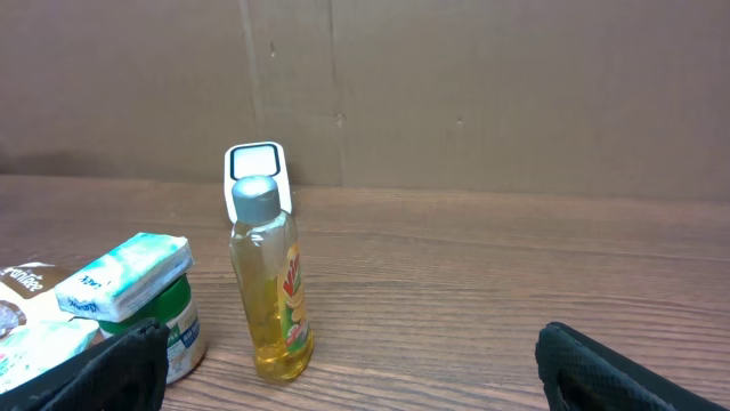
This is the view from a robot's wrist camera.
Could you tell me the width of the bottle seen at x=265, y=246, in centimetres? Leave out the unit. 4.4
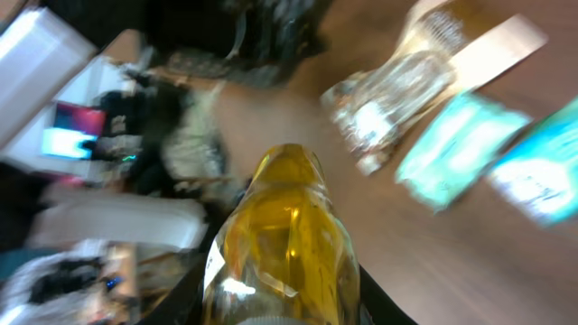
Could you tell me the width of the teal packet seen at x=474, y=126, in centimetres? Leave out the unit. 7.2
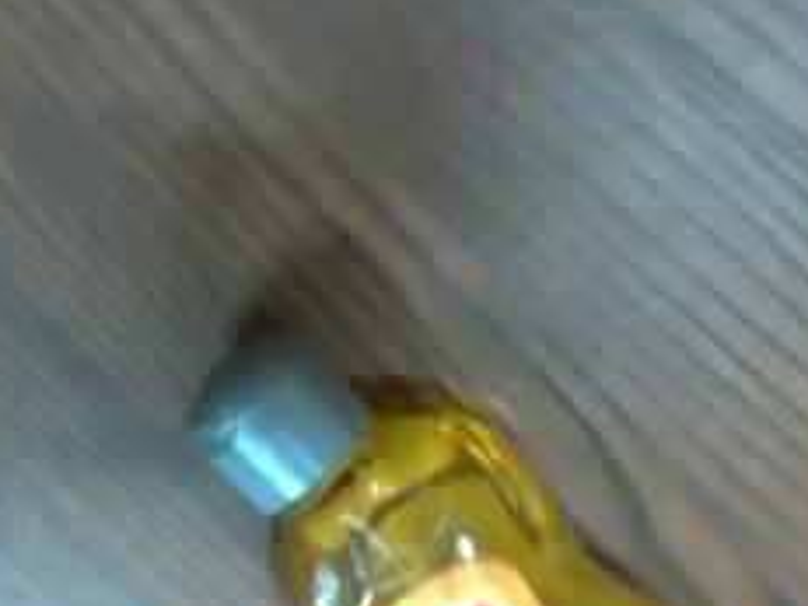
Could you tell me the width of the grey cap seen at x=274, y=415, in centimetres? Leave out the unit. 3.0
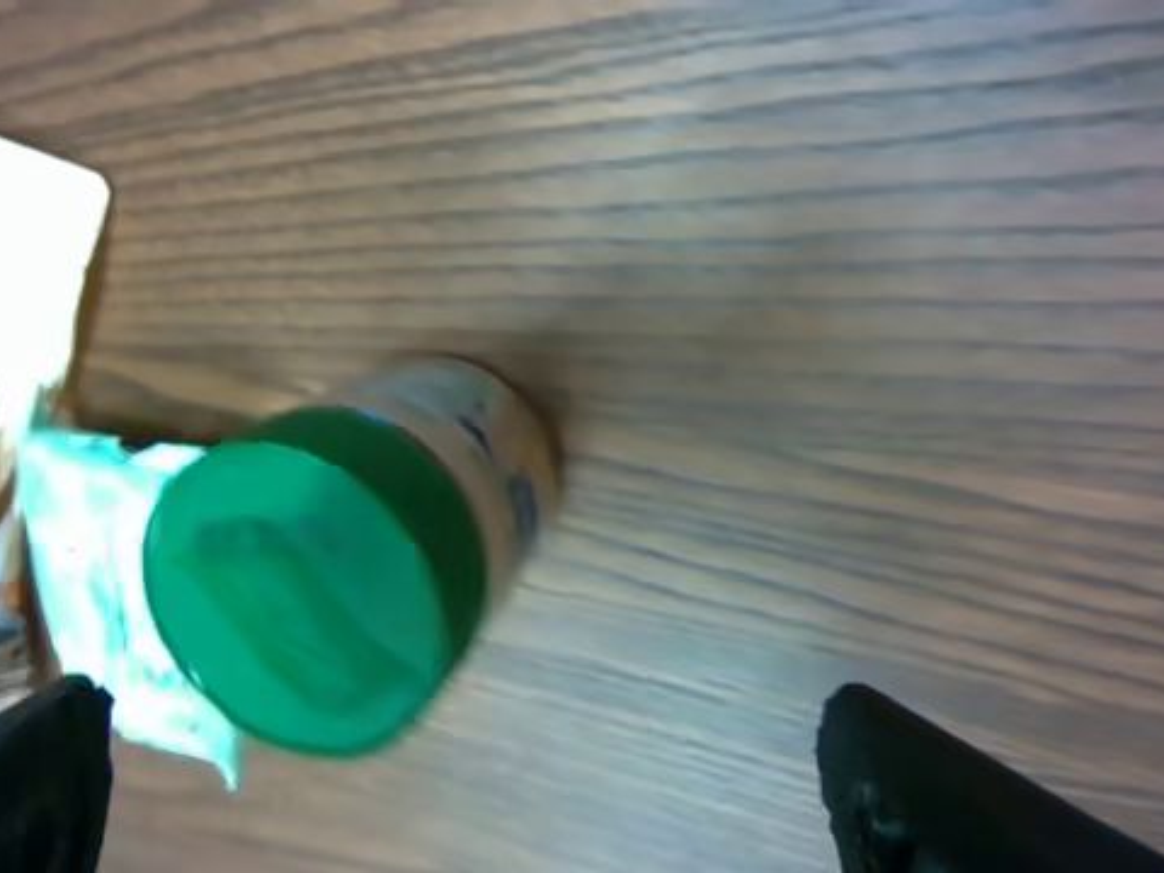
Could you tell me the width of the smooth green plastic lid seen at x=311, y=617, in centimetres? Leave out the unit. 6.5
